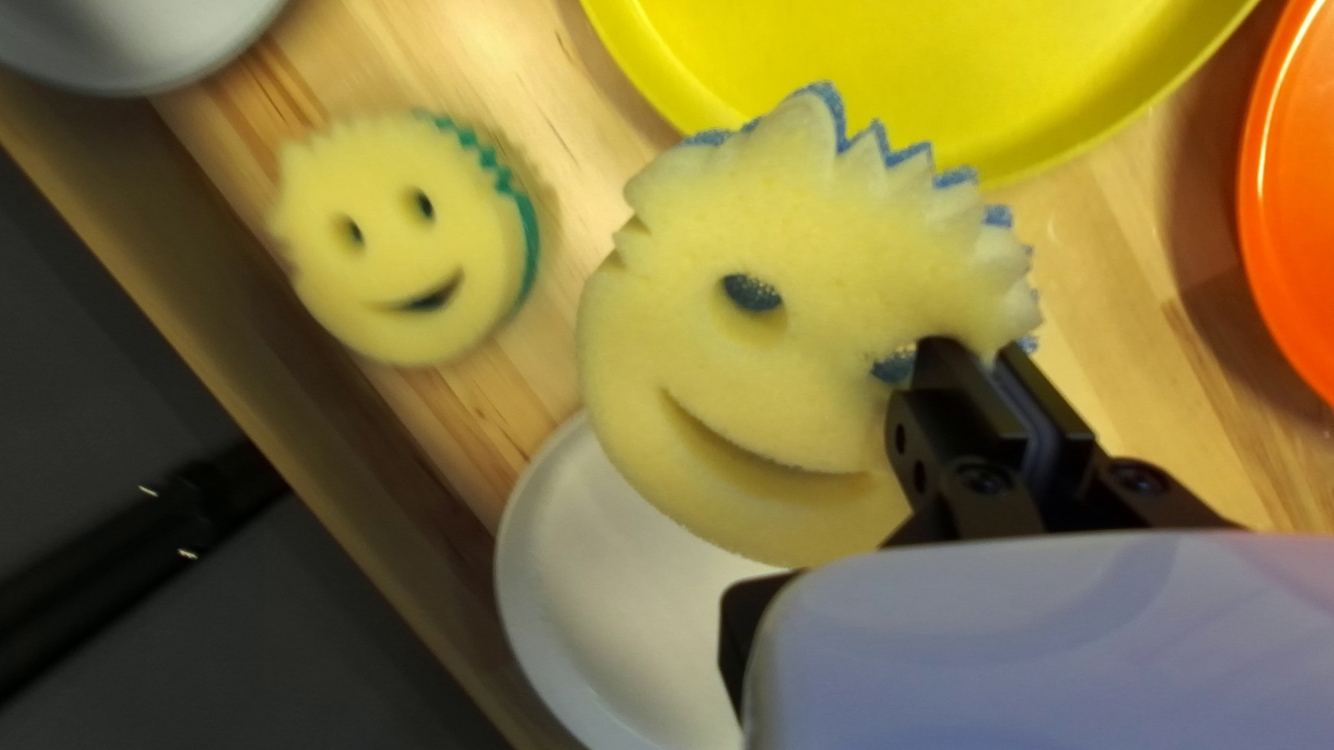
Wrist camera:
[request] To set a sponge in the opposite half of the image from the part of the yellow plate at pixel (1007, 79), should the robot put it in the right or left half? Return JSON.
[reply] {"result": "left"}
[request] Suppose the planner flips the frame vertically. Which side, left or right, holds the yellow plate at pixel (1007, 79)? Return JSON.
[reply] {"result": "right"}
